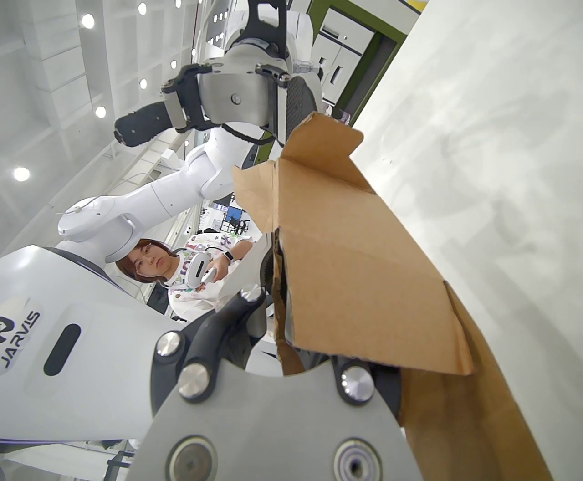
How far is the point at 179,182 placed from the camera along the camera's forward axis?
0.489m

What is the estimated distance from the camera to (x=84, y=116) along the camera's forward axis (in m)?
3.432

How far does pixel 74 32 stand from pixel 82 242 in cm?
477.1

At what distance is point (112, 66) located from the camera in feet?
11.070

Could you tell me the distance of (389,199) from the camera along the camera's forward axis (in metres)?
0.323

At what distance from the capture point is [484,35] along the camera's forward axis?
0.218 metres

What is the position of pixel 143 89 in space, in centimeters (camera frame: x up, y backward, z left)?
(278.5, -414.3, 297.2)

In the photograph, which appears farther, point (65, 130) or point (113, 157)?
point (113, 157)

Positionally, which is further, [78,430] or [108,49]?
[108,49]

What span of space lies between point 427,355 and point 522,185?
0.636 feet

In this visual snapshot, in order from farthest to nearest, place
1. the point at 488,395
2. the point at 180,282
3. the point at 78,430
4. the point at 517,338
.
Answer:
the point at 180,282 > the point at 78,430 > the point at 517,338 > the point at 488,395

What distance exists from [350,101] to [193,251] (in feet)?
3.177

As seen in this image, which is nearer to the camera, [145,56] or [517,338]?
[517,338]

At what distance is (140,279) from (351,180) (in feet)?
3.232

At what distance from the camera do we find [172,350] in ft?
0.211

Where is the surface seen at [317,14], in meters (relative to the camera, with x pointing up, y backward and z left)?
(0.618, -0.590, -0.078)

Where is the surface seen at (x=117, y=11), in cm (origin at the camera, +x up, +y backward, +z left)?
(344.9, -301.8, 276.7)

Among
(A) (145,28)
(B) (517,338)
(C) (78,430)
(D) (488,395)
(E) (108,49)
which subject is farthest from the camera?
(A) (145,28)

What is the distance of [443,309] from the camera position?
79mm

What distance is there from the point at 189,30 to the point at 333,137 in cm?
658.6

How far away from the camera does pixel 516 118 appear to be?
17.7 centimetres

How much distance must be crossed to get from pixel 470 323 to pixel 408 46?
46.8 centimetres

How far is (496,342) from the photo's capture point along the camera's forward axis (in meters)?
0.155
